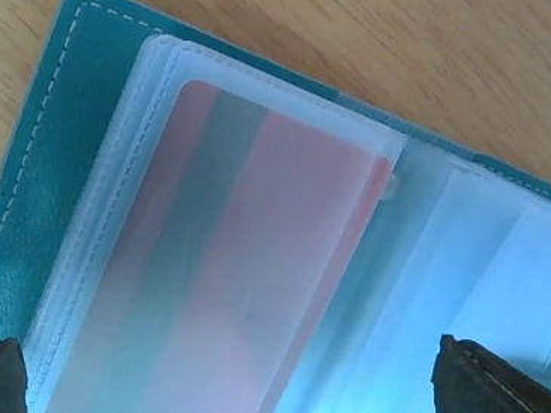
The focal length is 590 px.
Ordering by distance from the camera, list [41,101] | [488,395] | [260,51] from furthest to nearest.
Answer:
1. [260,51]
2. [41,101]
3. [488,395]

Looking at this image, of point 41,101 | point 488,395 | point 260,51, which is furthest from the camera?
point 260,51

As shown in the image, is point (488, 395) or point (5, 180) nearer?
point (488, 395)

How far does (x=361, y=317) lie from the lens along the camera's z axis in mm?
139

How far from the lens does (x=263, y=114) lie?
0.108 metres

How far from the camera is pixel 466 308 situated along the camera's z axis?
146 millimetres

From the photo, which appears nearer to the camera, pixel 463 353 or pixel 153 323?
pixel 463 353

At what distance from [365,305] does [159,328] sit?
4.9cm

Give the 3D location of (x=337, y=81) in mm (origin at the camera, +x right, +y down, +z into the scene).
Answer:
(14, -28, 132)

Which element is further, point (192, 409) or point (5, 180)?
point (192, 409)

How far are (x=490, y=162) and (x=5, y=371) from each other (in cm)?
11.5

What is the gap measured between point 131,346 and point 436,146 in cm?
8.2

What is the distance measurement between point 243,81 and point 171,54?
1.4cm

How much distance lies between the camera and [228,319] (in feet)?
0.402

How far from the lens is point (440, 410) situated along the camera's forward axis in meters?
0.098

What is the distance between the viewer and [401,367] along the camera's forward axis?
14.6cm

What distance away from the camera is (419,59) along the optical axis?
0.136 meters

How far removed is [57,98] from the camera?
102 millimetres

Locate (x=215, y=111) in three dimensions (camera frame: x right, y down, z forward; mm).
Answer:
(-11, -17, 103)

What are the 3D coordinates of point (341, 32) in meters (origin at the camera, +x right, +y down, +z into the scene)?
(0.014, -0.038, 0.128)

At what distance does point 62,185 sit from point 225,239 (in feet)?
0.107

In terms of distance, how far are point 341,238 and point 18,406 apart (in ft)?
0.231

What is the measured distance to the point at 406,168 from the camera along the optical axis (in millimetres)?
133
